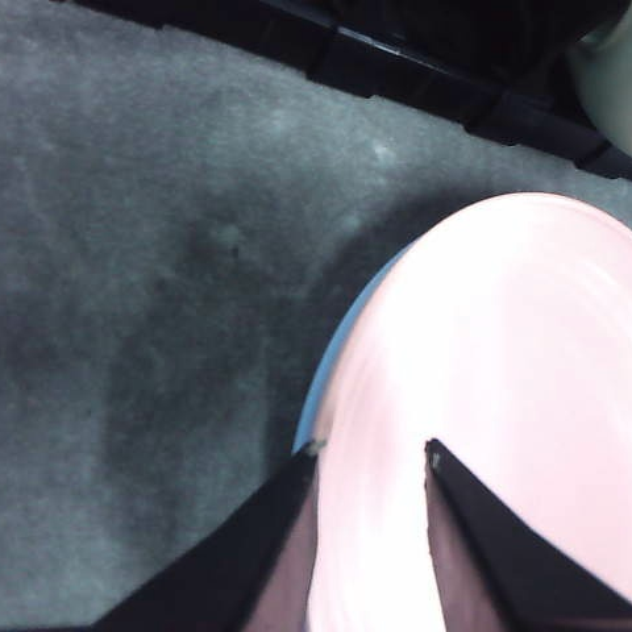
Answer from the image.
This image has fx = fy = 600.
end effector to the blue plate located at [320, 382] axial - 22 mm
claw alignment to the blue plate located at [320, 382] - 14 mm left, 7 mm up
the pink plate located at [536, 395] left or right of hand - right
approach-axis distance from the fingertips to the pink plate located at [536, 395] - 90 mm
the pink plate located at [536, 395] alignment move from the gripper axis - 58 mm right, 33 mm down
